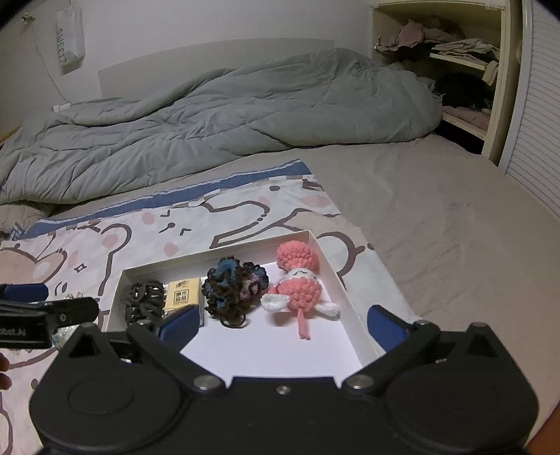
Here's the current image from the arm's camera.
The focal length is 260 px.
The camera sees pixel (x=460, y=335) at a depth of 72 mm.
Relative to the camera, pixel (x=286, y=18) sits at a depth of 921 mm.
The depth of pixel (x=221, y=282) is 344 mm.
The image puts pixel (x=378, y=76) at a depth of 889 mm.
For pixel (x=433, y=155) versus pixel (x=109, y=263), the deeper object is pixel (x=433, y=155).
